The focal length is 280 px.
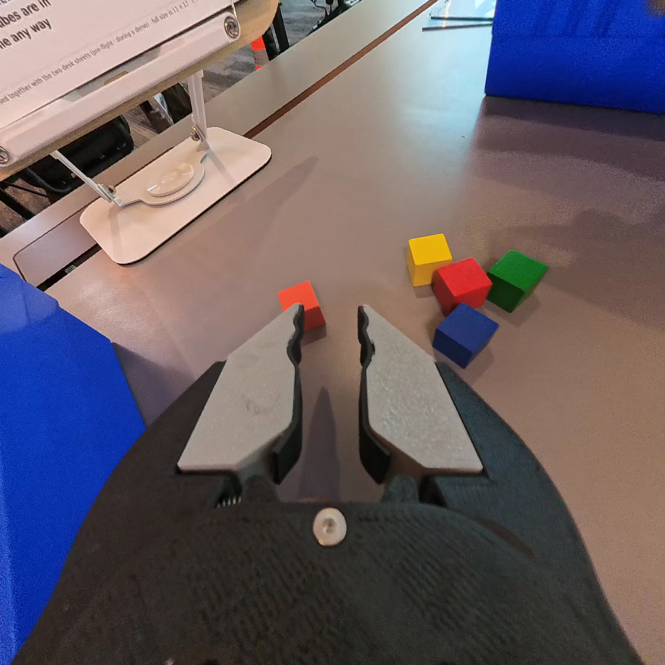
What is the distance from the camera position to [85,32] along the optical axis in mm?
185

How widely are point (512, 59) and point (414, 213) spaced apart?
7.75 inches

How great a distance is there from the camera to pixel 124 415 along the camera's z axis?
0.600ft

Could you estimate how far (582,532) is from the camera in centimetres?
13.1

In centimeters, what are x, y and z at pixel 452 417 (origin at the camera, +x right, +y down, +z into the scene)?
(3.2, 2.3, 7.5)

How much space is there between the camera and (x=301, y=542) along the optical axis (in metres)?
0.048

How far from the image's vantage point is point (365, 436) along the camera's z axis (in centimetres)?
7.3

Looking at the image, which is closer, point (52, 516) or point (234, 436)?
point (234, 436)

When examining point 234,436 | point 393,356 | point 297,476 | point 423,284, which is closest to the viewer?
point 234,436

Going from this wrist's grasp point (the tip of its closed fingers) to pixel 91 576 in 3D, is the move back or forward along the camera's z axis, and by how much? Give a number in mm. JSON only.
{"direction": "back", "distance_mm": 106}

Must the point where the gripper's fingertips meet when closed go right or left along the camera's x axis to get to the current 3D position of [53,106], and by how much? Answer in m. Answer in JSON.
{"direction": "left", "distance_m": 0.189}

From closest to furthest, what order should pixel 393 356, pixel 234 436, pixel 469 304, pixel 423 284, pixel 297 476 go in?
pixel 234 436 < pixel 393 356 < pixel 297 476 < pixel 469 304 < pixel 423 284

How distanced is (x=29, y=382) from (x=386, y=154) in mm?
340

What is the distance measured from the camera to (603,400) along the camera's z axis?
15.5 cm

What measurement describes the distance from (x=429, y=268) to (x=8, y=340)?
0.240m

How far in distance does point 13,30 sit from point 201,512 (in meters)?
0.300

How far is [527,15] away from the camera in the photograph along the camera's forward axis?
9.77 inches

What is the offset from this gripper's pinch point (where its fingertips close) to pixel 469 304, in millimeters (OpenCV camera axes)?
(93, -4, 36)

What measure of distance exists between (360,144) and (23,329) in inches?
13.34

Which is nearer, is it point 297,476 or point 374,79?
point 297,476

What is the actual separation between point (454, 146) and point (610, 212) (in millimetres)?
151

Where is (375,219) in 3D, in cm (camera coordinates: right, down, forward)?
(4.0, -10.4, 25.8)

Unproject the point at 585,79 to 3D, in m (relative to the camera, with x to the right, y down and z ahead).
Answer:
(0.234, -0.235, 0.259)

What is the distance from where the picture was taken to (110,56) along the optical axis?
0.196 metres

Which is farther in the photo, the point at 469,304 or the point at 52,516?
the point at 469,304

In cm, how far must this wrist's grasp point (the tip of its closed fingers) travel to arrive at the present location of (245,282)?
13.1

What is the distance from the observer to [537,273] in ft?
0.564
